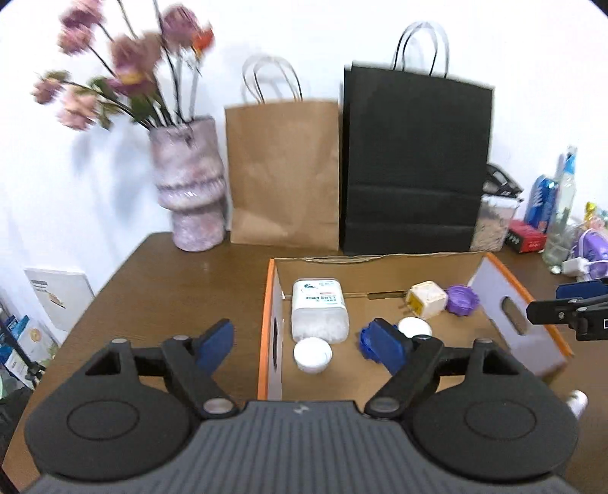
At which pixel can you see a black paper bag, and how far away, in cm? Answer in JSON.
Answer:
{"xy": [414, 163], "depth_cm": 41.7}

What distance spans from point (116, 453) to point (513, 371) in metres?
0.11

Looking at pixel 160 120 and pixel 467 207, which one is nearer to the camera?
pixel 160 120

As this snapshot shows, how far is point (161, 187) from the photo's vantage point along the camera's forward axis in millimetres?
442

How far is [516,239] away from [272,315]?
1.805 ft

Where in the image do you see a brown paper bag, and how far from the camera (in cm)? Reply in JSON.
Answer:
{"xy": [284, 175], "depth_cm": 47.9}

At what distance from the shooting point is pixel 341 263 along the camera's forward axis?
373 mm

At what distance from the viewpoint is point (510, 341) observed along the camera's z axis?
0.965ft

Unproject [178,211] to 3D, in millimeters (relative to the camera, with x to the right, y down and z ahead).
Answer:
(-226, -77, 479)

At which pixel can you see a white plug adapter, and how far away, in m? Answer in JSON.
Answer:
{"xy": [426, 304], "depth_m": 0.340}

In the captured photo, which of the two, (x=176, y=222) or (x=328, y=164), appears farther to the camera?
(x=176, y=222)

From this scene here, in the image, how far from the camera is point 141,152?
20.65 inches

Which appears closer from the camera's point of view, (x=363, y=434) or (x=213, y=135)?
(x=363, y=434)

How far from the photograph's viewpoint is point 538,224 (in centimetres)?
51.6

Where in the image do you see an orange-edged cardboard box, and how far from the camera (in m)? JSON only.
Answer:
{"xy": [270, 326], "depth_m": 0.270}

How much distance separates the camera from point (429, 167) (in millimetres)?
417

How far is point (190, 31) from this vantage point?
0.845 ft

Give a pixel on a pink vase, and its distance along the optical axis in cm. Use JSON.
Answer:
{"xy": [188, 190], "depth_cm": 44.4}

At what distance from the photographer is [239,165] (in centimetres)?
49.5

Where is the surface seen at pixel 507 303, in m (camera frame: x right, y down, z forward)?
(0.284, 0.069, 0.315)

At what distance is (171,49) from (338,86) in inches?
11.71

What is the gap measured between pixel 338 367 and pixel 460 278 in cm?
24.7

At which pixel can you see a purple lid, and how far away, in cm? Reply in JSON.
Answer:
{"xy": [462, 300], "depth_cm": 35.5}
